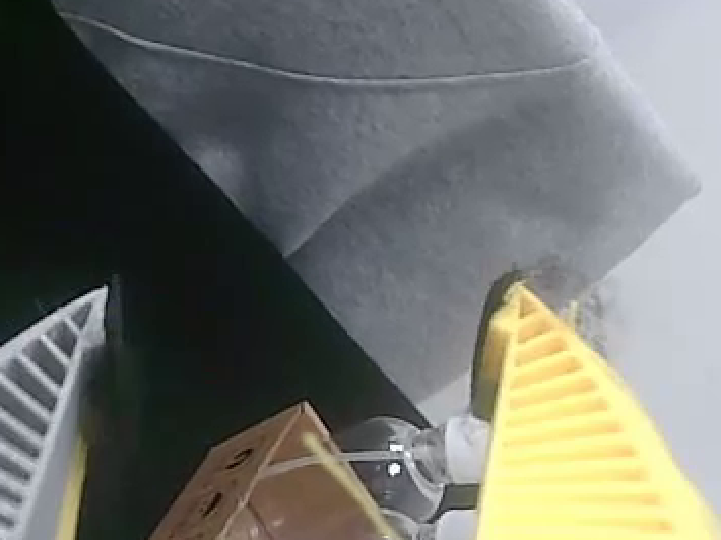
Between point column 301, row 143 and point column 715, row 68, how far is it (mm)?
734 millimeters or so.
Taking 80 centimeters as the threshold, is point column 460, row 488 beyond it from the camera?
No.
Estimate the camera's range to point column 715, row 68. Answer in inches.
Looks like 41.3 inches.
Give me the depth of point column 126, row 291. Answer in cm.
Point column 126, row 291 sits about 38.9 centimeters away.
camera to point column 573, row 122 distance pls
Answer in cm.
Approximately 45.1 centimeters.
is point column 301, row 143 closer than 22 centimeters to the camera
No.
